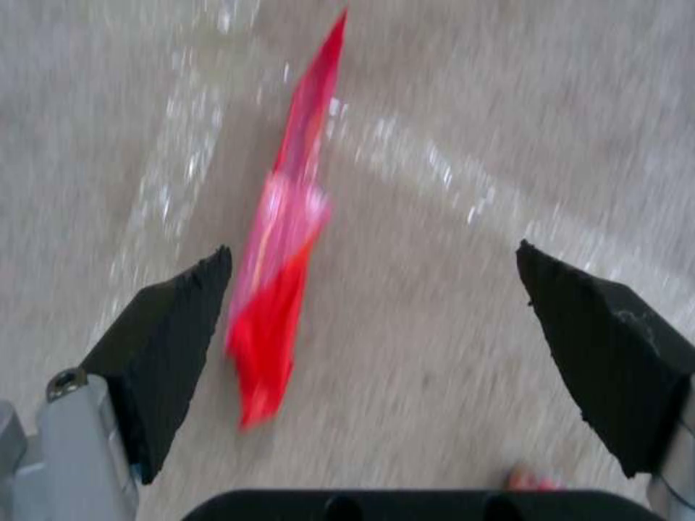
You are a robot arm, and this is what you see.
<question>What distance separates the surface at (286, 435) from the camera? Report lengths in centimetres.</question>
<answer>about 27.5 cm</answer>
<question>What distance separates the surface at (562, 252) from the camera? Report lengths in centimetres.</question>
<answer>about 31.7 cm</answer>
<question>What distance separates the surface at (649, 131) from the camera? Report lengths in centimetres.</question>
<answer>about 34.4 cm</answer>
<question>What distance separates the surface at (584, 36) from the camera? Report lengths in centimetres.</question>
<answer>about 34.0 cm</answer>
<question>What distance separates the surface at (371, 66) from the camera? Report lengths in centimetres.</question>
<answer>about 30.6 cm</answer>
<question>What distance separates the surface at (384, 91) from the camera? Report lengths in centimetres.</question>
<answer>about 30.5 cm</answer>
